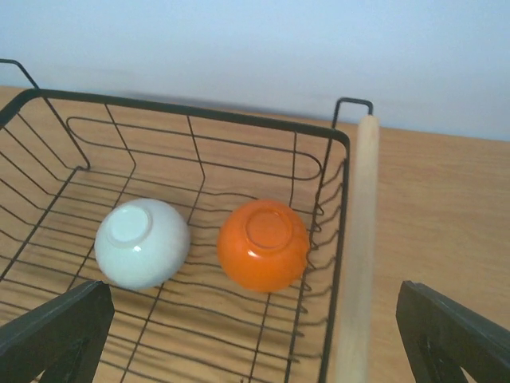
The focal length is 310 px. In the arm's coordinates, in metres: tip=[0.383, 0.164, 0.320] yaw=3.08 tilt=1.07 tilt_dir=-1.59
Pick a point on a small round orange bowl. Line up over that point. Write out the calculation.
Small round orange bowl: pixel (263, 245)
Going straight down, the gripper lands at: (276, 380)
Offset right in the picture ≈ -0.009 m
Offset up in the picture ≈ 0.123 m
Picture right, in the arm's axes = (cos(yaw), sin(yaw)) = (cos(3.08), sin(3.08)) = (-0.998, 0.062)
Picture up, in the arm's axes = (-sin(yaw), cos(yaw)) = (-0.062, -0.998)
Move = offset right × picture right + offset up × picture up = -0.009 × (-0.998, 0.062) + 0.123 × (-0.062, -0.998) = (0.001, -0.123) m
New position = tip + move = (0.383, 0.164) + (0.001, -0.123) = (0.384, 0.041) m
Distance to move = √(0.001² + (-0.123)²) = 0.123 m
Lined up already (within 0.02 m)? 0.123 ≥ 0.02, so no
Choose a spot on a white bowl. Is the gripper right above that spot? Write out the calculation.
White bowl: pixel (142, 238)
Going straight down, the gripper lands at: (276, 380)
Offset right in the picture ≈ -0.146 m
Offset up in the picture ≈ 0.132 m
Picture right, in the arm's axes = (cos(yaw), sin(yaw)) = (cos(3.08), sin(3.08)) = (-0.998, 0.062)
Picture up, in the arm's axes = (-sin(yaw), cos(yaw)) = (-0.062, -0.998)
Move = offset right × picture right + offset up × picture up = -0.146 × (-0.998, 0.062) + 0.132 × (-0.062, -0.998) = (0.138, -0.141) m
New position = tip + move = (0.383, 0.164) + (0.138, -0.141) = (0.521, 0.023) m
Distance to move = √(0.138² + (-0.141)²) = 0.197 m
Lined up (within 0.02 m)? 0.197 ≥ 0.02, so no
